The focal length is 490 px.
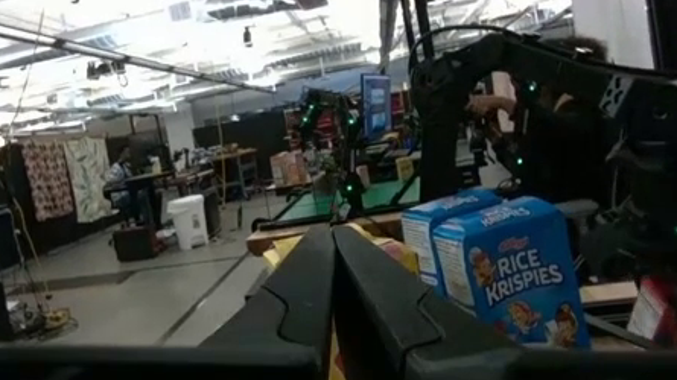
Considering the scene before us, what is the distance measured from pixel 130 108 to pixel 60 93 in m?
0.791

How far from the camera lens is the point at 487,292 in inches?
12.68

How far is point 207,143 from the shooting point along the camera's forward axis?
5.857 m

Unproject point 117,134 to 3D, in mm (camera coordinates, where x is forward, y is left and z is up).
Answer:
(5653, 2647, 663)

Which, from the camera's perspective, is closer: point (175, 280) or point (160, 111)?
point (175, 280)

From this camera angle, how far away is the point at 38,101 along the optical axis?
5253 millimetres

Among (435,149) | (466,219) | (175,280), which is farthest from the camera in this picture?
(175,280)

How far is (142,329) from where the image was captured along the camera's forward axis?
11.882ft

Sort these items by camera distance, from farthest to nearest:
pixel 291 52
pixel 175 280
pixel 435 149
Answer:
pixel 291 52, pixel 175 280, pixel 435 149

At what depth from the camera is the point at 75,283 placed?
506.9 centimetres

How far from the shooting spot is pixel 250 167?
594.6 centimetres

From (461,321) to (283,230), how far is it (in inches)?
74.15

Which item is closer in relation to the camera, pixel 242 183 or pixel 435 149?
pixel 435 149

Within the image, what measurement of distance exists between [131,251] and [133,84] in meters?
1.991

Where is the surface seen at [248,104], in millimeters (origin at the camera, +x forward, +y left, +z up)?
(5809, 1084, 1033)

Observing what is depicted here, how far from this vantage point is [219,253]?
5.457 m

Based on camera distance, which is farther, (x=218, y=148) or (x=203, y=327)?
(x=218, y=148)

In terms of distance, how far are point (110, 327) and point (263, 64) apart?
10.920ft

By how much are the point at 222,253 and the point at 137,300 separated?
1.276 m

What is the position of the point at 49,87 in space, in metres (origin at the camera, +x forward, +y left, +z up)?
(5.277, 3.309, 1.171)

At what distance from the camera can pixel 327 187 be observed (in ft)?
7.270

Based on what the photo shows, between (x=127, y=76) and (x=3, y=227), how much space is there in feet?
7.053

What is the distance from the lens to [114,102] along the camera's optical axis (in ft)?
18.259
